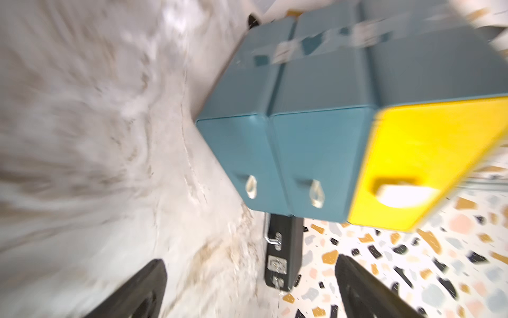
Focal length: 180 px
- tcp to the drawer at 316,154 along the approach axis, how far
Measure in mm.
- 73 mm.
- What side-to-side motion aligns the claw with the drawer at 316,154 in mm?
- Right 54 mm.
- How much should the hand move up or down, in its own frame, to line up with the drawer at 316,154 in mm?
- Up 29 mm.
